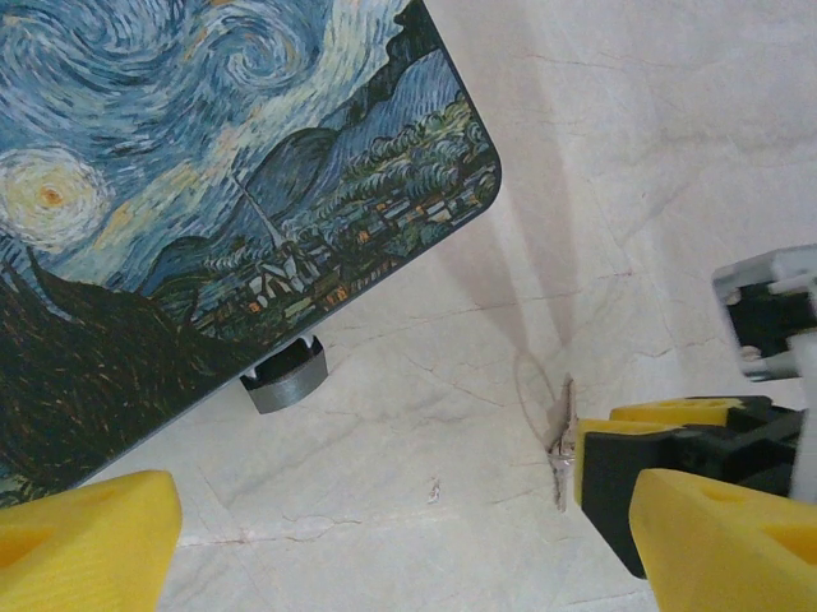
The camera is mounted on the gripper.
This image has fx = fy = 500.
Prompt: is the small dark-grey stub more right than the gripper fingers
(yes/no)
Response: no

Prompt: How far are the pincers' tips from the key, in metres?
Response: 0.197

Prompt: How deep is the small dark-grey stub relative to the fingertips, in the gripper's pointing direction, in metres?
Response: 0.084

